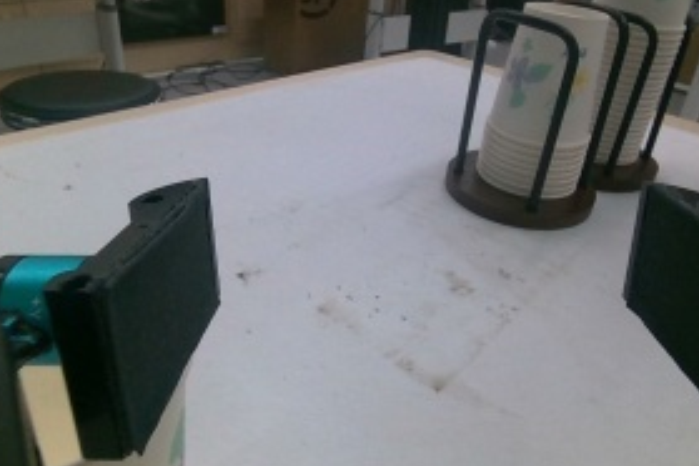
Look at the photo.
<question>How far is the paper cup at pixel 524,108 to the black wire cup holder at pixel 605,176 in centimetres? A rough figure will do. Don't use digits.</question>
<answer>Eleven centimetres</answer>
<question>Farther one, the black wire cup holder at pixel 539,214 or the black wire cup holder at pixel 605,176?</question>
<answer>The black wire cup holder at pixel 605,176</answer>
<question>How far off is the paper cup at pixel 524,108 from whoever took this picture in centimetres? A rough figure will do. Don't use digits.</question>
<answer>Thirty-five centimetres</answer>
